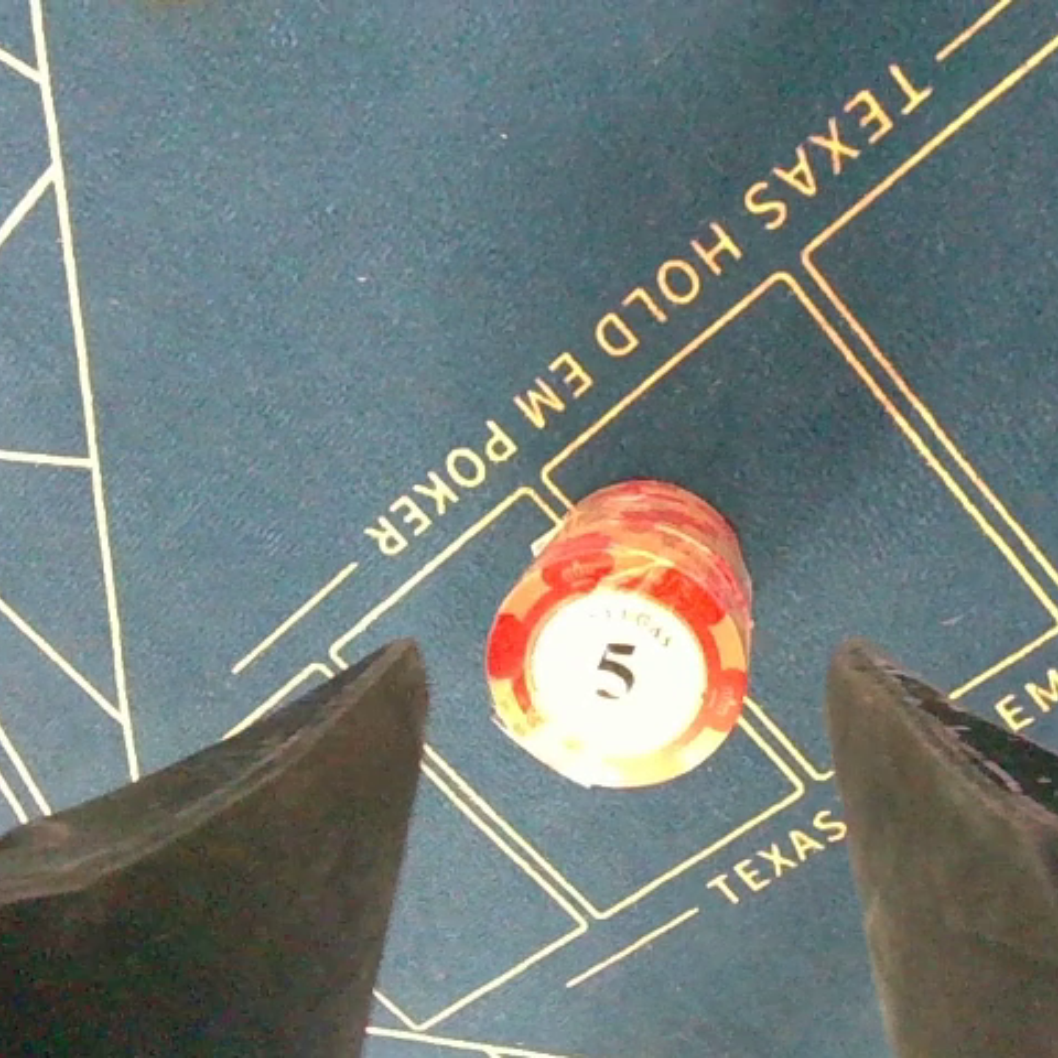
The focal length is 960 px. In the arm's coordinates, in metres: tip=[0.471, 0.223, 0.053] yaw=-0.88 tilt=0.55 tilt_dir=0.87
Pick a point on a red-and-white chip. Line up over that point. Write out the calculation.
Red-and-white chip: pixel (622, 618)
Where the gripper would land: (623, 656)
Offset right in the image ≈ 0.000 m
Offset up in the image ≈ 0.010 m
Image right, in the arm's axes = (cos(yaw), sin(yaw)) = (cos(-0.88), sin(-0.88)) = (0.637, -0.771)
Image up, in the arm's axes = (-sin(yaw), cos(yaw)) = (0.771, 0.637)
Move = offset right × image right + offset up × image up = 0.000 × (0.637, -0.771) + 0.010 × (0.771, 0.637) = (0.008, 0.006) m
Goal = tip + move = (0.471, 0.223) + (0.008, 0.006) = (0.479, 0.229) m
Length of the move = √(0.008² + 0.006²) = 0.010 m
Lined up before the move (within 0.02 m)? 0.010 < 0.02, so yes
